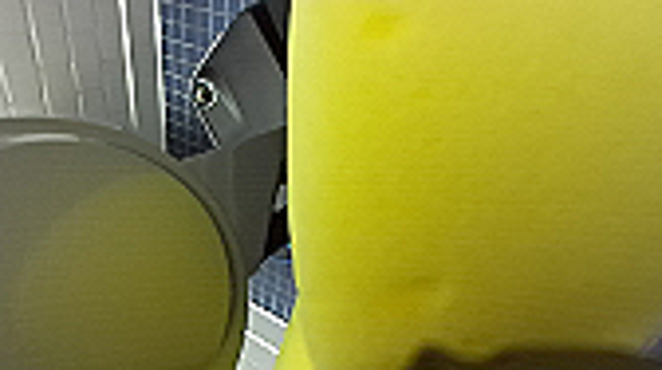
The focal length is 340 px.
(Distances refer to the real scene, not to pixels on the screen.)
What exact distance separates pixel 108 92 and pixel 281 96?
72.8 centimetres

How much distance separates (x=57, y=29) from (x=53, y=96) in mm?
170

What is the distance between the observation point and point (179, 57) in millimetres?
1050

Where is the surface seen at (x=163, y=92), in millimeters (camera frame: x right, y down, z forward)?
(-526, -319, 1142)

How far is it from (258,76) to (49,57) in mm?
669

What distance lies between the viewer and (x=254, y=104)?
2.022ft

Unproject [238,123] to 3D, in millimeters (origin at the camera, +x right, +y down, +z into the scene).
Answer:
(-158, -122, 655)

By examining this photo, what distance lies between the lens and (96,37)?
95.4 cm

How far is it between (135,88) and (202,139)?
0.255m

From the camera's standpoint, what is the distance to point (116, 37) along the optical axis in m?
0.995

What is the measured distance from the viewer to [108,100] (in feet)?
3.364

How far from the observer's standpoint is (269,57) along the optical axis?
57.4cm

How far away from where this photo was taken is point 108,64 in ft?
3.277

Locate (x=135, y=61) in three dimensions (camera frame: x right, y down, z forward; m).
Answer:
(-0.575, -0.395, 1.061)

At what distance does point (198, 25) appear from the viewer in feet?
3.171

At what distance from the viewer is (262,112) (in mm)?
610
